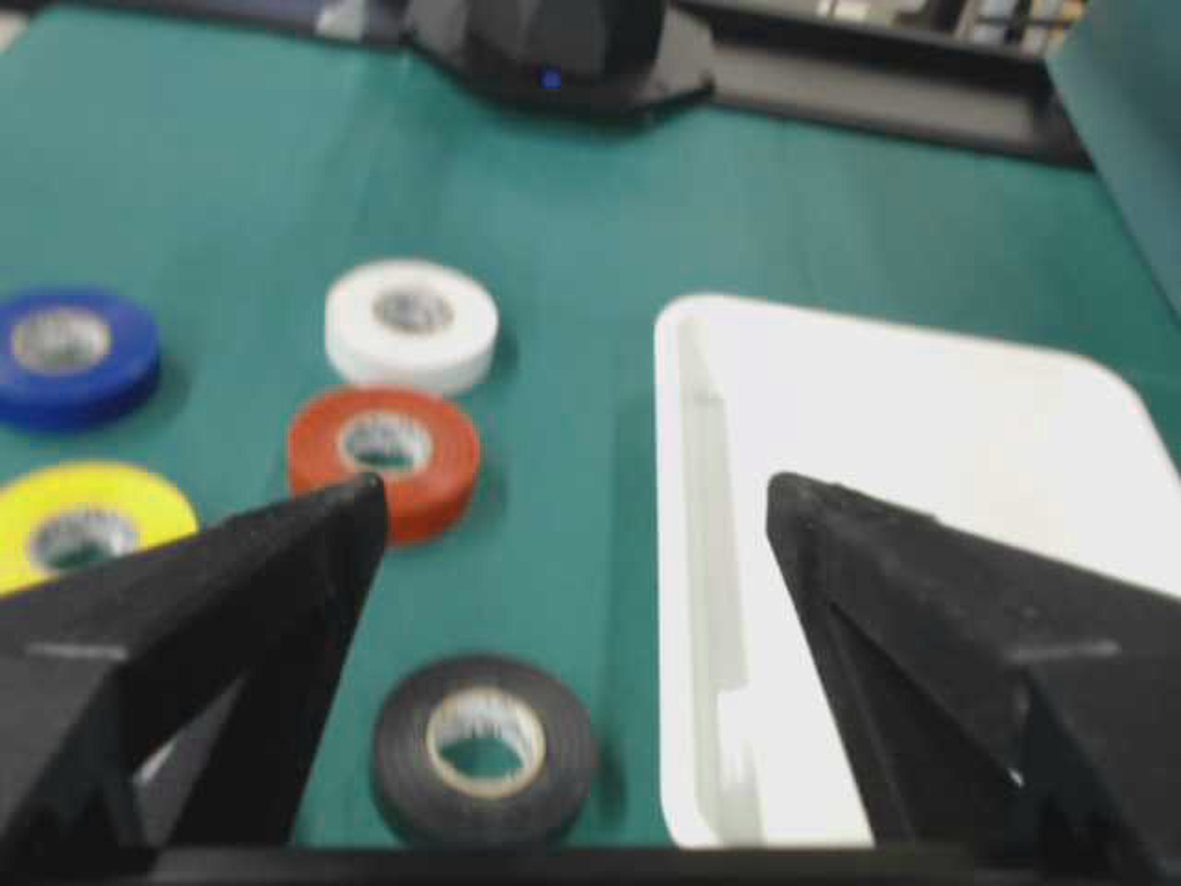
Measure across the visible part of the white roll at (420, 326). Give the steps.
Actual size: about 7.3 cm
Opposite edges: (327, 315), (495, 335)
Size in pixels = sqrt((495 - 327)^2 + (335 - 315)^2) = 169 px
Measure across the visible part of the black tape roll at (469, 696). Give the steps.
Actual size: about 6.8 cm
Opposite edges: (375, 751), (596, 751)
Size in pixels = 596 - 375 = 221 px
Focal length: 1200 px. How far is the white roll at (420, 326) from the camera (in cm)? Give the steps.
Distance = focal length * actual size / size in pixels = 1200 * 7.3 / 169 = 51.8 cm
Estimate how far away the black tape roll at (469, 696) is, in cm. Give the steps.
Distance = focal length * actual size / size in pixels = 1200 * 6.8 / 221 = 36.9 cm
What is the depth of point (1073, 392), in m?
0.549
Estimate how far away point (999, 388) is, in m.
0.552
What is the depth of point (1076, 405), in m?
0.551
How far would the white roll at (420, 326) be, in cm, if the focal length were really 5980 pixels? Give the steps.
Distance = focal length * actual size / size in pixels = 5980 * 7.3 / 169 = 258.3 cm
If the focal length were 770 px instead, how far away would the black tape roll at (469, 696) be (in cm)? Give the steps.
Distance = focal length * actual size / size in pixels = 770 * 6.8 / 221 = 23.7 cm
